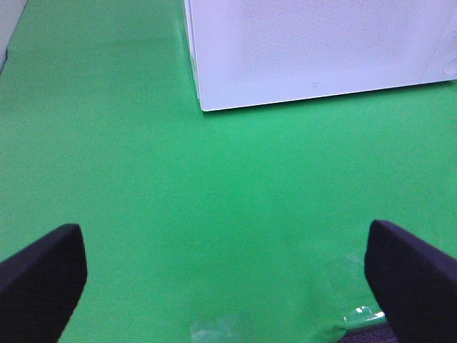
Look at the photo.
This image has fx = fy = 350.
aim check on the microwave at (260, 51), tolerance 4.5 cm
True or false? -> false
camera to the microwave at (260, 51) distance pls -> ~47.4 cm
